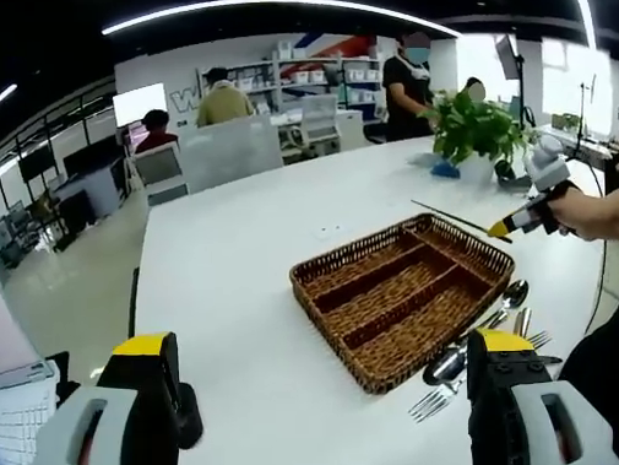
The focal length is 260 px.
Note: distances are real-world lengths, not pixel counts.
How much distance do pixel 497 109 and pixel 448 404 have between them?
82.2cm

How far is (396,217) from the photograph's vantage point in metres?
0.634

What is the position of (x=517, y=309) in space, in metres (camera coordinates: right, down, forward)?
(0.360, 0.137, 0.325)

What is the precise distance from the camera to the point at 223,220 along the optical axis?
69.0cm

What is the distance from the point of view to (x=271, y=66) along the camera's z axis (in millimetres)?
3899

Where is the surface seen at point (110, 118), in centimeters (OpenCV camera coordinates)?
(-339.8, -190.8, 310.4)

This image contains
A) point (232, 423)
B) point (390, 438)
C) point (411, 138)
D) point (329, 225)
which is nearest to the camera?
point (390, 438)

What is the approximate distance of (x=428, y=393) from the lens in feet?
0.842

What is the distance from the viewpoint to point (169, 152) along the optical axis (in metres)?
1.664

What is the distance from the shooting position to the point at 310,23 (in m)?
3.702

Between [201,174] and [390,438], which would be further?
[201,174]

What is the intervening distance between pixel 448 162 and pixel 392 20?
5.146 meters

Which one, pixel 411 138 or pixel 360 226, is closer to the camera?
pixel 360 226

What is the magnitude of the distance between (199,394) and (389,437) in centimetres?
24.9

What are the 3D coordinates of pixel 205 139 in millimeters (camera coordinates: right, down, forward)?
(-464, -411, 1029)

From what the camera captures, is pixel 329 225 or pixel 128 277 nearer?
pixel 329 225

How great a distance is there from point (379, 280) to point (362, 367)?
0.634 feet

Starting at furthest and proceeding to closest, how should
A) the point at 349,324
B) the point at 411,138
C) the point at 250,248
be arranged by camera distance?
the point at 411,138 → the point at 250,248 → the point at 349,324

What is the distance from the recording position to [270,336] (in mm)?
365

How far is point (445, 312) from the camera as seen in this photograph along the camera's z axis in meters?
0.360

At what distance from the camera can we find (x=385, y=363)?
30.5cm

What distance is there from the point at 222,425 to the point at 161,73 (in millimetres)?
4891

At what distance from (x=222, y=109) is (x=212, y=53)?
8.844 ft
